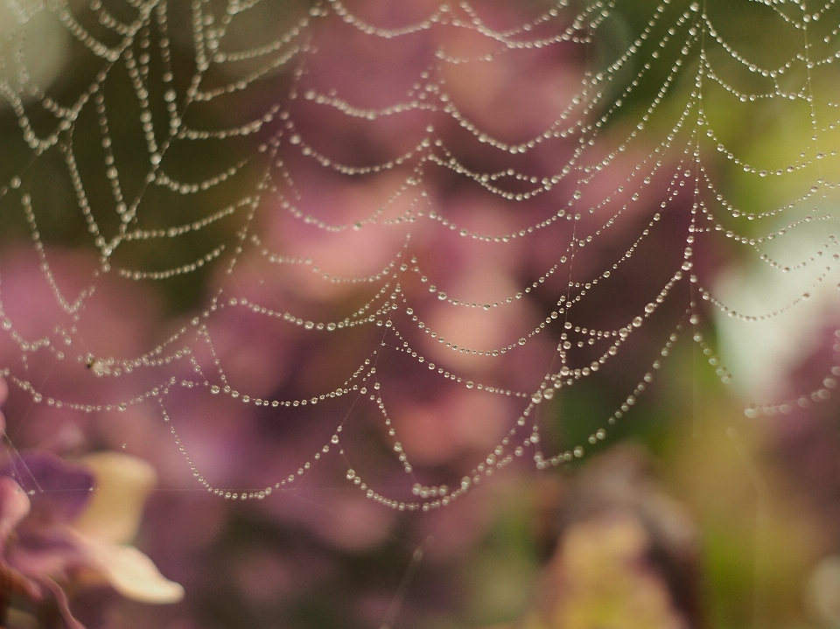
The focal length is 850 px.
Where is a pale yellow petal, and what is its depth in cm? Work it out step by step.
Location: (133, 573)
Edge pixels: (84, 541), (178, 600)
Apparent size = √((178 - 84)² + (600 - 541)²) = 111 px
True size ≈ 1.6 cm
Depth = focal length · true size / apparent size = 850 · 1.6 / 111 = 12.3 cm
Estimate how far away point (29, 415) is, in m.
0.126
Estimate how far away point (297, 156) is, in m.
0.126
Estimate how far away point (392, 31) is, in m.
0.127
